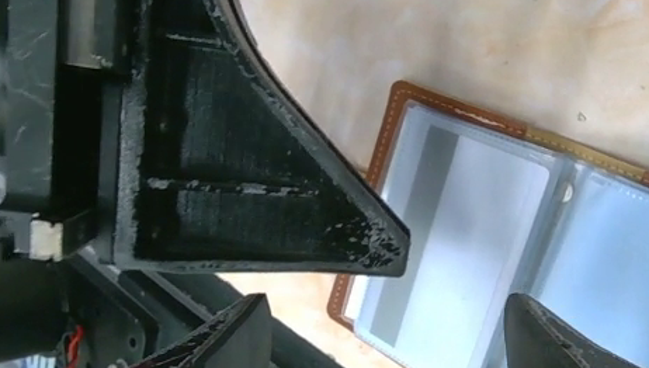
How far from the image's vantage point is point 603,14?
0.609 ft

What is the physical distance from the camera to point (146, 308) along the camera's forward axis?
365 mm

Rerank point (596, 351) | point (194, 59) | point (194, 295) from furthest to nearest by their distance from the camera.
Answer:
1. point (194, 295)
2. point (194, 59)
3. point (596, 351)

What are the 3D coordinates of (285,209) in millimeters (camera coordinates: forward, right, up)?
(178, -11, -8)

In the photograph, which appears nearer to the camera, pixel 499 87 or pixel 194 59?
pixel 194 59

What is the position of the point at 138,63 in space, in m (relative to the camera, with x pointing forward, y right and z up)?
(0.157, -0.045, 0.029)

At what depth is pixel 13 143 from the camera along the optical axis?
14.8 centimetres

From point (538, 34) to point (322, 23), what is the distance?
99mm

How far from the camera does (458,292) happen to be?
223 millimetres

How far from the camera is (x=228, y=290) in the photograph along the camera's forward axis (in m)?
0.32

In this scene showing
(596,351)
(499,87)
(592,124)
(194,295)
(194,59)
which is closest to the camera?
(596,351)

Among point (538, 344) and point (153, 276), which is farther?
point (153, 276)

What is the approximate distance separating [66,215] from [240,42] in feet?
0.20

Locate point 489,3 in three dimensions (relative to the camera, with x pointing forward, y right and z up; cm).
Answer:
(21.3, 5.9, 6.4)

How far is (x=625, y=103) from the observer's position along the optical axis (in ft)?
0.59

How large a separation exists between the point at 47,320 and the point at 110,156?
0.27 meters

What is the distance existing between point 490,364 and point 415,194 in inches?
2.75

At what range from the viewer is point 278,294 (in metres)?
0.29

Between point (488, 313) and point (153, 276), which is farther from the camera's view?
point (153, 276)

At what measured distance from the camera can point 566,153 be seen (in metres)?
0.19

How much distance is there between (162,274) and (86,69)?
0.23 metres

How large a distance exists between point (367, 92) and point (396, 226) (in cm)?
8.5

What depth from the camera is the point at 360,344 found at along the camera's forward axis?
0.846ft
